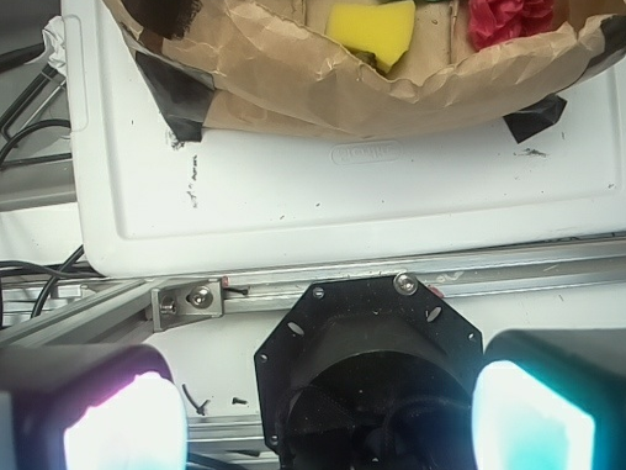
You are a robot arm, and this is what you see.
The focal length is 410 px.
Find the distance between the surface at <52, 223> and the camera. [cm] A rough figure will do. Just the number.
28

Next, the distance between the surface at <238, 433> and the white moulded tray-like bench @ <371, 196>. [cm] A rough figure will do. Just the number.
18

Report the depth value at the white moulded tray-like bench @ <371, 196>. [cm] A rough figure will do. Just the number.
27

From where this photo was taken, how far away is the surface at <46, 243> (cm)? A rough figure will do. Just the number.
28

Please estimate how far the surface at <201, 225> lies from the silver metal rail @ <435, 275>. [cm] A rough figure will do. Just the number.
16

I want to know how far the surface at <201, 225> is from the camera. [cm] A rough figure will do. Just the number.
27

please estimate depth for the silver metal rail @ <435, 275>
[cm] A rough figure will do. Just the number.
27

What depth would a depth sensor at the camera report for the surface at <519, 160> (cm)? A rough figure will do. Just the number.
27

